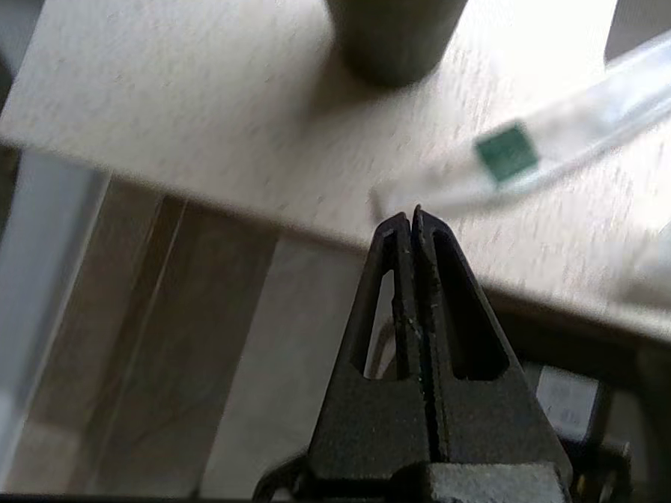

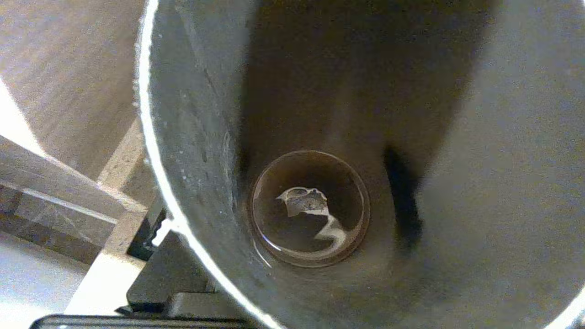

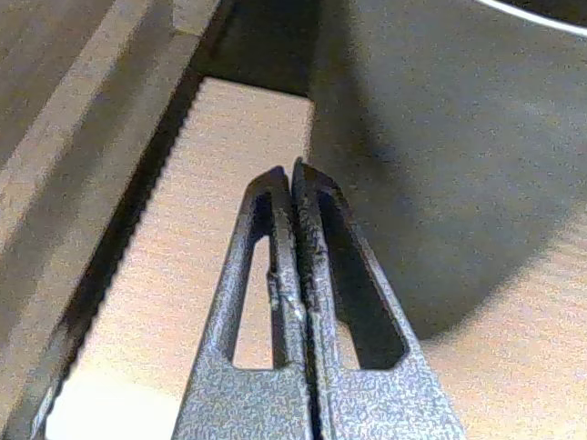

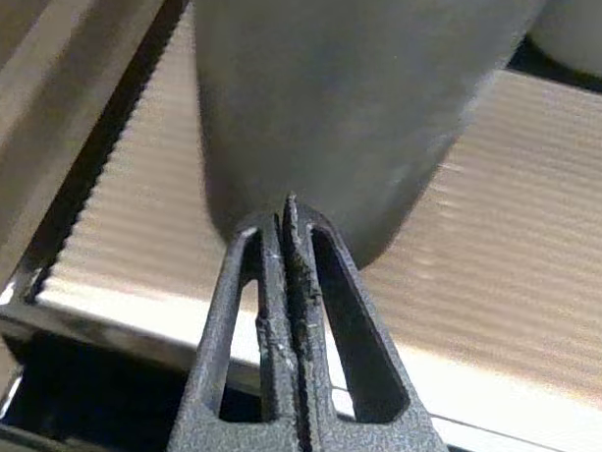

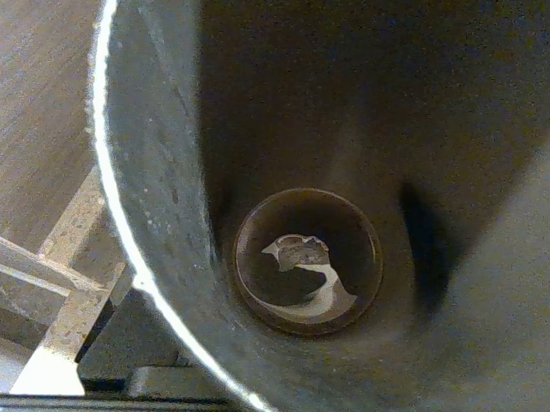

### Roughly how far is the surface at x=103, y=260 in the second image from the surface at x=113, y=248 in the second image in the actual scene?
about 1.3 cm

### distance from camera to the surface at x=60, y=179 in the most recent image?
about 18.6 cm

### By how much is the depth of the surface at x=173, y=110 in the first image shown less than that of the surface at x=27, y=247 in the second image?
20.4 cm

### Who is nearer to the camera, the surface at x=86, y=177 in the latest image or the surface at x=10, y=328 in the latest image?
the surface at x=86, y=177 in the latest image

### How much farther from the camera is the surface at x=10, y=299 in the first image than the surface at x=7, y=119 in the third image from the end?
30.1 cm

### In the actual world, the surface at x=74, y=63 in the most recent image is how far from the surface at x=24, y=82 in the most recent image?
about 2.7 cm

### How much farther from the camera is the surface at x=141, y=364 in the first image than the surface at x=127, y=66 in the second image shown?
44.1 cm

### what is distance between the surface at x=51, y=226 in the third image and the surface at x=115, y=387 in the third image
about 10.8 cm

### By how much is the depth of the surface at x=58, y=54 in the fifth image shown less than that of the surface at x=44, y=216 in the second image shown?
35.3 cm

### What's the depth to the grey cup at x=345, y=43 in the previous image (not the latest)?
about 11.2 cm

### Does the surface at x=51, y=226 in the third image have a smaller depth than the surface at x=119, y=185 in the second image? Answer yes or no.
no

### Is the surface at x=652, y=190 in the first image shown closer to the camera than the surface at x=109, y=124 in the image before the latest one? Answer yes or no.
no

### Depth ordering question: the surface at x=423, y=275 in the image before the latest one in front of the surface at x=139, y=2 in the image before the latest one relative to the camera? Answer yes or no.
yes

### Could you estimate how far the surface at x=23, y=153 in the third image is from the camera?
about 23.0 cm

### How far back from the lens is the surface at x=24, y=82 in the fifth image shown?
about 15.4 cm

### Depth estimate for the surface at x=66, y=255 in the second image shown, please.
about 48.7 cm

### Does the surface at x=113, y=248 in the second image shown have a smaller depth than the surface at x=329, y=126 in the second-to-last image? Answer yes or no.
no

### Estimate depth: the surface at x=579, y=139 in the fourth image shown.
about 24.7 cm

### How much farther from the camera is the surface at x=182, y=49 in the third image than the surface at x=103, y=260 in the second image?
11.6 cm

